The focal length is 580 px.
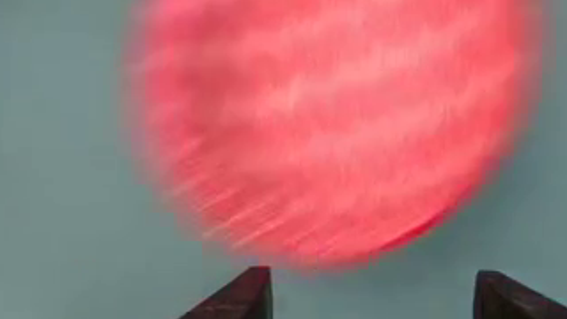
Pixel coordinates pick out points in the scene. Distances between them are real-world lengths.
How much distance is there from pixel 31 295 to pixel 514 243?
21.5 cm

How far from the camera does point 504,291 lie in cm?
9.0

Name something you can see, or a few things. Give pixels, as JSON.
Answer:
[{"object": "red bowl", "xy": [333, 57]}]

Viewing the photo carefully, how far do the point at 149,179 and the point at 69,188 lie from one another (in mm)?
44

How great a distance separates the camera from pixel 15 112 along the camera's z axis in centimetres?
28.5

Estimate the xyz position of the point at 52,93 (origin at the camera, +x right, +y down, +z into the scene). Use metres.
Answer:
(-0.108, -0.031, 0.276)

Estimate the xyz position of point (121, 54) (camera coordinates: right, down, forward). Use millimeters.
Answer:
(-72, -47, 262)

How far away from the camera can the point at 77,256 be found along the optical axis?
0.259m

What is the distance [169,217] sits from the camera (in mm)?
242

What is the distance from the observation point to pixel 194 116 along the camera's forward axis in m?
0.180

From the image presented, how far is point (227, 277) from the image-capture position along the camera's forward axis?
227 millimetres

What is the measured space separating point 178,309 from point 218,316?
0.533 feet

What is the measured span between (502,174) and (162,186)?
0.138m

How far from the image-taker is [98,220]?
25.7 centimetres

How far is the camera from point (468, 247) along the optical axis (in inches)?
7.49
